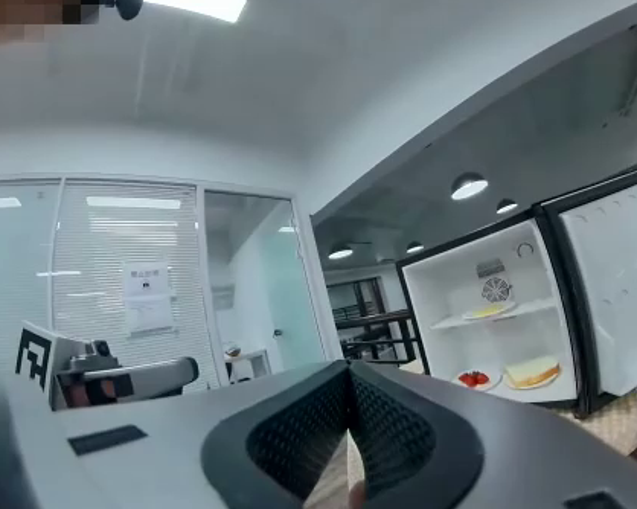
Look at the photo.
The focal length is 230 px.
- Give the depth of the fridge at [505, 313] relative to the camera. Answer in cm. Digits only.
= 44.4
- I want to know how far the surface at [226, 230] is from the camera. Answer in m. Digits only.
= 2.193
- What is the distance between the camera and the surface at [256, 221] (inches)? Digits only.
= 96.3
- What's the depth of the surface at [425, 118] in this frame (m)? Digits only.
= 1.324
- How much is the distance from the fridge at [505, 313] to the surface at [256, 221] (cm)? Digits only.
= 234.3
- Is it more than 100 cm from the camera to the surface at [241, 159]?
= Yep
